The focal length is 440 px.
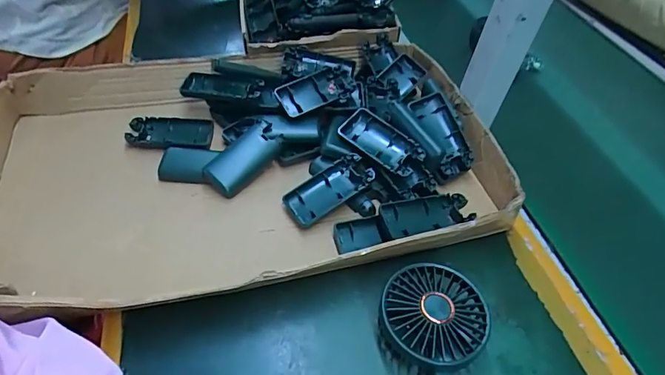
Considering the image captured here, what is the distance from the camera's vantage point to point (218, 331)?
1.239 feet

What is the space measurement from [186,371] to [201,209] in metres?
0.164

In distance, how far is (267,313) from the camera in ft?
1.264

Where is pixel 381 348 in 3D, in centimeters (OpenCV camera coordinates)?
(4.2, 13.6, 36.8)

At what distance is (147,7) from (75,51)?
155 millimetres

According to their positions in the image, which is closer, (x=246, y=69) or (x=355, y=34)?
(x=246, y=69)

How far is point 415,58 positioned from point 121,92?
1.213 ft

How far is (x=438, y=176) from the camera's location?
48.6 cm

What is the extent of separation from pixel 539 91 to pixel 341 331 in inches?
21.74

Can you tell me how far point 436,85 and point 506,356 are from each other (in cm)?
32.8

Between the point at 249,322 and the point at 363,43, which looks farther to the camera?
the point at 363,43

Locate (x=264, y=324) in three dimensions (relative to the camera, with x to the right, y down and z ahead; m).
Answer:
(-0.059, 0.119, 0.379)

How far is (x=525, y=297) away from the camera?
41.4cm

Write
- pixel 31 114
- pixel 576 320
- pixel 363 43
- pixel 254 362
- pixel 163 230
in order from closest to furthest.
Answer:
pixel 254 362 < pixel 576 320 < pixel 163 230 < pixel 31 114 < pixel 363 43

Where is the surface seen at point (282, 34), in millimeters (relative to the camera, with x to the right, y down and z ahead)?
(-67, -206, 587)

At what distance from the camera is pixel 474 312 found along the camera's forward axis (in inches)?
14.38

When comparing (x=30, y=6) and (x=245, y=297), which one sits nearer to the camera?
(x=245, y=297)

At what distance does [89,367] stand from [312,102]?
0.340m

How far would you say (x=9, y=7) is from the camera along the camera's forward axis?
0.696 m

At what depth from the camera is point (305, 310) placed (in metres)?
0.388

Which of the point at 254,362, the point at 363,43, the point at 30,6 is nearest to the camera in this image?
the point at 254,362

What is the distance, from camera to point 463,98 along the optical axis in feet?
1.663

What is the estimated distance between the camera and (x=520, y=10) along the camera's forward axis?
0.419 meters
